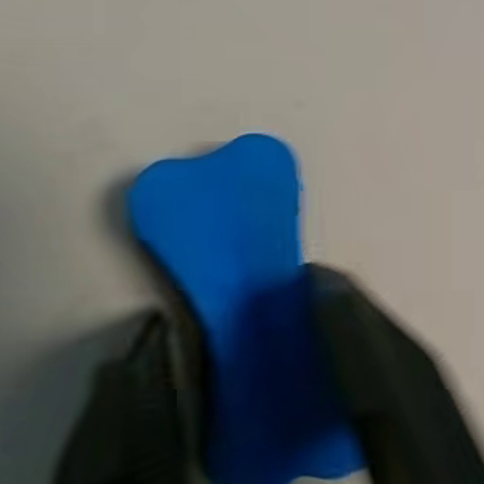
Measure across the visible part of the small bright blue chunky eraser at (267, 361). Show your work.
Physical size: about 7.1 cm
Endpoints: (202, 156), (303, 475)
Apparent size = sqrt((303 - 202)^2 + (475 - 156)^2) = 335 px
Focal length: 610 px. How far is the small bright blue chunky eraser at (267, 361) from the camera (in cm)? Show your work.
Depth = focal length * physical size / apparent size = 610 * 7.1 / 335 = 12.9 cm
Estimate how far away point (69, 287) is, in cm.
15.4
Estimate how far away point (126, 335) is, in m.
0.152
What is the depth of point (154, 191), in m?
0.132
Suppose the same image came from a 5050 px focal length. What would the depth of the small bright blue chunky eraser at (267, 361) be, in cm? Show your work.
Depth = focal length * physical size / apparent size = 5050 * 7.1 / 335 = 107.0 cm
